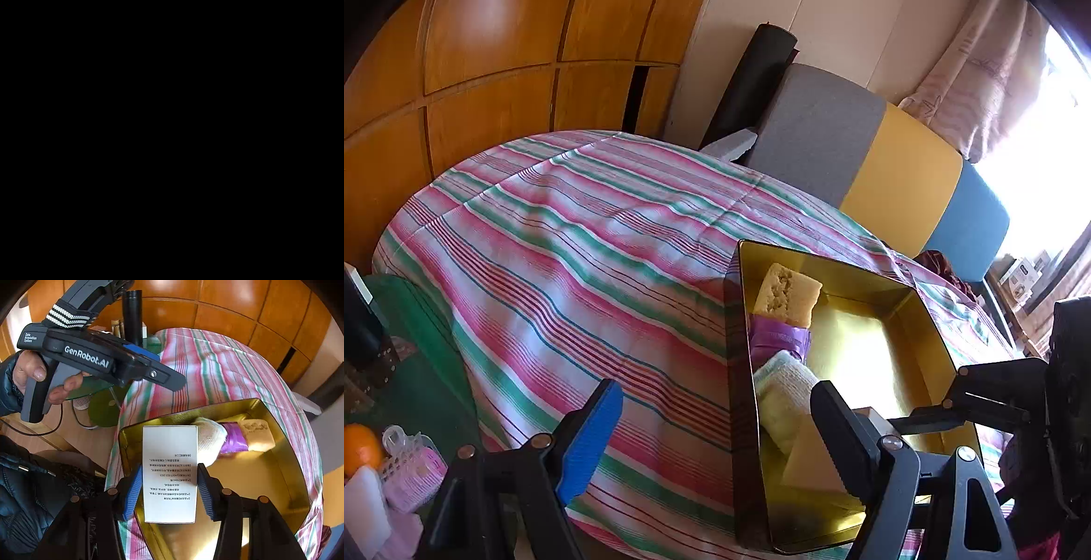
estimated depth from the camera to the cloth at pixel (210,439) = 16.8 cm
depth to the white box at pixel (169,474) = 11.5 cm
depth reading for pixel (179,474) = 11.5 cm
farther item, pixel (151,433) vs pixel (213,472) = pixel (213,472)
